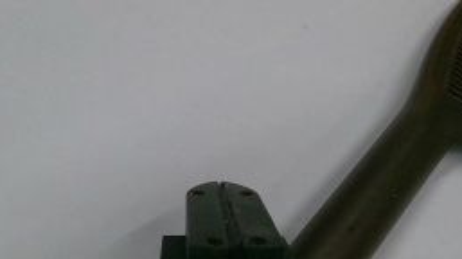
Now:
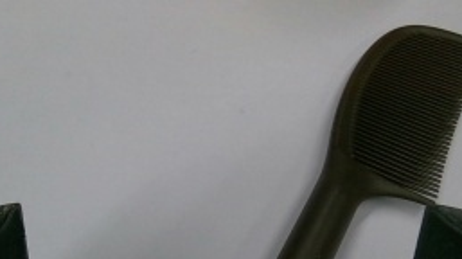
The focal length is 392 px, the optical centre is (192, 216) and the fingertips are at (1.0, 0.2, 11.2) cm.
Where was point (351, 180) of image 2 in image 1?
[443, 120]
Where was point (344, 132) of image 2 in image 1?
[441, 63]
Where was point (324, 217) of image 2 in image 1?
[405, 156]
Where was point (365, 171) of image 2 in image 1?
out of view
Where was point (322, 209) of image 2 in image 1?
[404, 146]
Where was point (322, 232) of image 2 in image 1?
[401, 174]
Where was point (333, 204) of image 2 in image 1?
[416, 142]
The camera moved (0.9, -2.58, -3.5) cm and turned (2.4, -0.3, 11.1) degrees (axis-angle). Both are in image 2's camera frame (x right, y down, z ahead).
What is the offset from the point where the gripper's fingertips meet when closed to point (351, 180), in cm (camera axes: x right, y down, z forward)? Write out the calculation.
Match in image 1: (443, 120)
Lens distortion: small
With the camera's turn undone = (443, 120) rotated by (-2.4, 0.3, -11.1) degrees = (421, 91)
Parallax in y = 91 - 180 = -89 px
Pixels from centre = 91 - 216 = -125 px
Depth = (focal length × move down - pixels from centre × move ahead) / parallax = (392 × (-2.58) - (-125) × (-3.5)) / (-89) = (-1011.36 - 437.5) / (-89) = -1448.86 / (-89) = 16.3 cm
Right of the camera = (x - centre x) × depth / focal length = (351 - 192) × 16.3 / 392 = 6.6 cm
Down from the camera = (y - centre y) × depth / focal length = (180 - 216) × 16.3 / 392 = -1.5 cm
From the fingertips = (right, down, depth) - fingertips = (6.6, -1.5, 16.3) - (1.0, 0.2, 11.2) = (5.6, -1.7, 5.1) cm
Is that point where the fingertips would close? no
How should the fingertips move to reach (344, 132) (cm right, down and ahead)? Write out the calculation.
Match in image 1: (441, 63)
Lens distortion: small
With the camera's turn undone = (441, 63) rotated by (-2.4, 0.3, -11.1) degrees = (407, 37)
Parallax in y = 37 - 132 = -95 px
Pixels from centre = 37 - 216 = -179 px
Depth = (focal length × move down - pixels from centre × move ahead) / parallax = (392 × (-2.58) - (-179) × (-3.5)) / (-95) = (-1011.36 - 626.5) / (-95) = -1637.86 / (-95) = 17.2 cm
Right of the camera = (x - centre x) × depth / focal length = (344 - 192) × 17.2 / 392 = 6.7 cm
Down from the camera = (y - centre y) × depth / focal length = (132 - 216) × 17.2 / 392 = -3.7 cm
From the fingertips = (right, down, depth) - fingertips = (6.7, -3.7, 17.2) - (1.0, 0.2, 11.2) = (5.7, -3.9, 6.0) cm
Is that point where the fingertips would close? no
